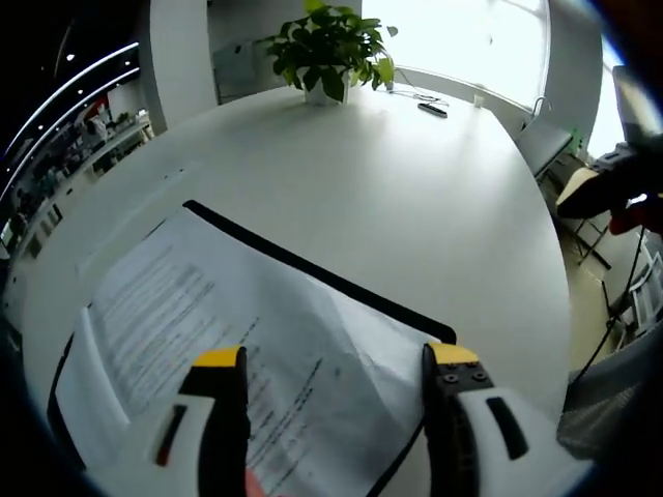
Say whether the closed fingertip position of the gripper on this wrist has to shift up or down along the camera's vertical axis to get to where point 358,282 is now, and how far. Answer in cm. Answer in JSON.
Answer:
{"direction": "up", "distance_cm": 3.3}

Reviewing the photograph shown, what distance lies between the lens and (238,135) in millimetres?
390

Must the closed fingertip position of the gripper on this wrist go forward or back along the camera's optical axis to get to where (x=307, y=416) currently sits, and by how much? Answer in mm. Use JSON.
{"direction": "back", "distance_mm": 25}

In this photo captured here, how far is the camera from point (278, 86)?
6.900 feet

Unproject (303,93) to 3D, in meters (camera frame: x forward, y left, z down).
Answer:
(0.727, 0.129, -0.634)

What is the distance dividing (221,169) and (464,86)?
211.8 centimetres

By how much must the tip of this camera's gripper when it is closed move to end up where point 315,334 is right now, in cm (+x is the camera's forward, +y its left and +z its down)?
(0.6, 1.5, -0.7)

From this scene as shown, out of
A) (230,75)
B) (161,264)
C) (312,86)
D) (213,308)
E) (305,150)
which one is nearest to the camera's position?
(213,308)

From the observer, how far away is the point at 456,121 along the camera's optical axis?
0.521 m

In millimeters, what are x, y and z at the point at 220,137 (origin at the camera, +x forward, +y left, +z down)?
(399, 259, -252)

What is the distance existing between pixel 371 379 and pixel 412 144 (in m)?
0.369

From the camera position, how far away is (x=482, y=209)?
8.77 inches

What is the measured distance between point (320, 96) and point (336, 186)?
443mm

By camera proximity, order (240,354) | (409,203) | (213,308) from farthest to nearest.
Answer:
(409,203) → (213,308) → (240,354)

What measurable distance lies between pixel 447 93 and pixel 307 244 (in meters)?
2.137

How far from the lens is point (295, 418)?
89mm

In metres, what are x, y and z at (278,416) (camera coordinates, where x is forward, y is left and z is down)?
(0.090, 0.031, 0.092)

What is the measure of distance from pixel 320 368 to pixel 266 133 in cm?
42.4

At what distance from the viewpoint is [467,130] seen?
1.516 feet

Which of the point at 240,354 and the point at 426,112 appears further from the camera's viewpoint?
the point at 426,112

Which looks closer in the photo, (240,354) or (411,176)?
(240,354)

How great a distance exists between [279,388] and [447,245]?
17.8 centimetres

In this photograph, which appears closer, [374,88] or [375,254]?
[375,254]

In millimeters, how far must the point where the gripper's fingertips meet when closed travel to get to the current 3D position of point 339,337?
8

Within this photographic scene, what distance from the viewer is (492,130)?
534 mm

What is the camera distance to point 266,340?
0.121 m

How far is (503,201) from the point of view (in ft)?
0.787
